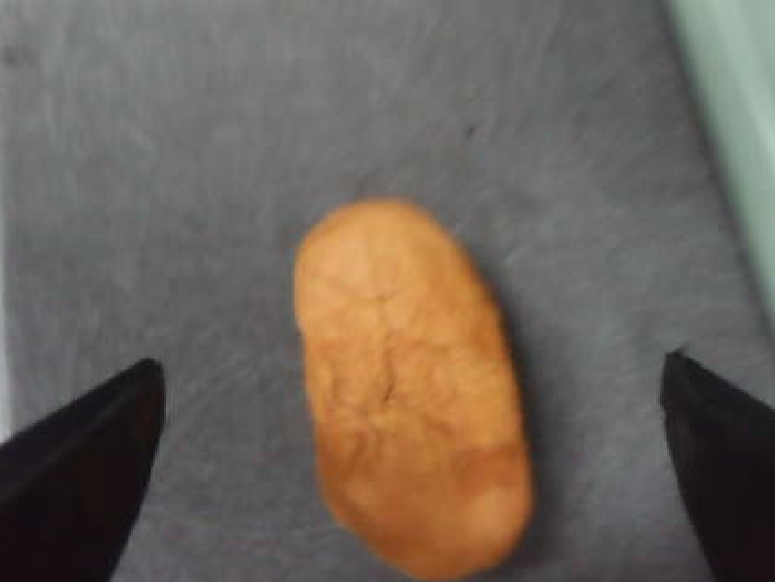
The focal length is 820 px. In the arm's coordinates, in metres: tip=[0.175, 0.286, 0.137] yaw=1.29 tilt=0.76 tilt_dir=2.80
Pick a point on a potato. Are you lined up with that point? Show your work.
Potato: pixel (409, 429)
Going straight down, the gripper lands at: (393, 431)
Gap right in the image ≈ 0.003 m
Gap up in the image ≈ 0.000 m
Image right, in the arm's axes = (cos(yaw), sin(yaw)) = (cos(1.29), sin(1.29)) = (0.277, 0.961)
Image up, in the arm's axes = (-sin(yaw), cos(yaw)) = (-0.961, 0.277)
Move = gap right · image right + gap up · image up = 0.003 · (0.277, 0.961) + 0.000 · (-0.961, 0.277) = (0.001, 0.003) m
Target = tip + move = (0.175, 0.286) + (0.001, 0.003) = (0.176, 0.289) m
Length of the move = √(0.001² + 0.003²) = 0.003 m
Lined up (within 0.02 m)? 0.003 < 0.02, so yes
